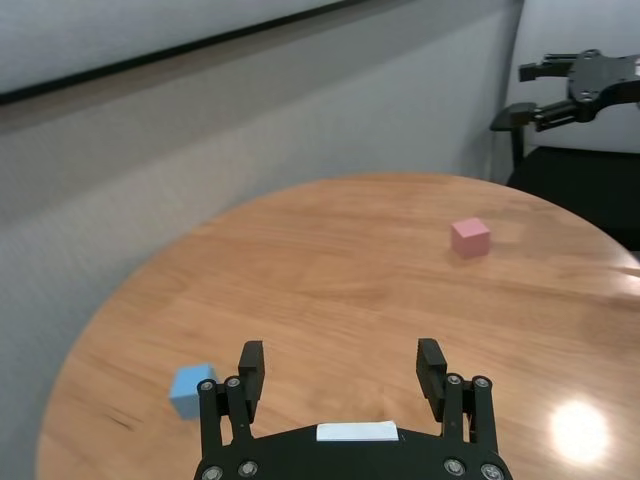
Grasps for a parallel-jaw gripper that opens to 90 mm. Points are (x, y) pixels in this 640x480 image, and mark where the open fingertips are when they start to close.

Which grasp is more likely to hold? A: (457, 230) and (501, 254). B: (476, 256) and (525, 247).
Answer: A

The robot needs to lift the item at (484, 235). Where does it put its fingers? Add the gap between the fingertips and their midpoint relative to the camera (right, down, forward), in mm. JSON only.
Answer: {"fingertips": [[447, 250], [491, 239]], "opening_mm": 52, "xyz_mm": [171, 1, 434]}

